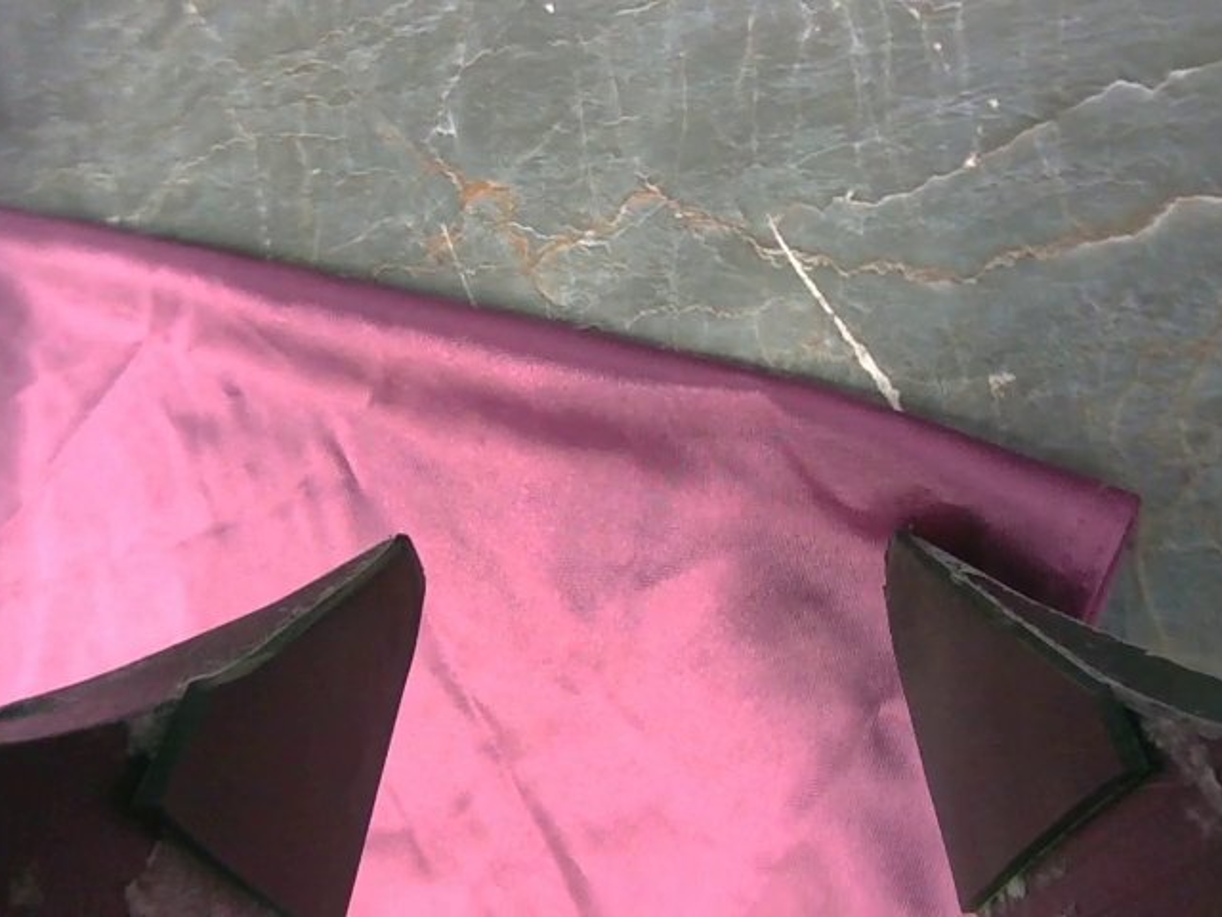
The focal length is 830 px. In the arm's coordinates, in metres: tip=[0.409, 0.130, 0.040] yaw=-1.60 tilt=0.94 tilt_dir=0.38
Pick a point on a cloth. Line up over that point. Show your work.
Cloth: pixel (195, 415)
Spot straight below the gripper: (725, 533)
Error right in the picture ≈ -0.192 m
Error up in the picture ≈ 0.026 m
Picture right, in the arm's axes = (cos(yaw), sin(yaw)) = (cos(-1.60), sin(-1.60)) = (-0.029, -1.000)
Picture up, in the arm's axes = (-sin(yaw), cos(yaw)) = (1.000, -0.029)
Move = error right × picture right + error up × picture up = -0.192 × (-0.029, -1.000) + 0.026 × (1.000, -0.029) = (0.032, 0.191) m
Goal = tip + move = (0.409, 0.130) + (0.032, 0.191) = (0.441, 0.321) m
Distance to move = √(0.032² + 0.191²) = 0.194 m
Lined up before moving (within 0.02 m)? 0.194 ≥ 0.02, so no
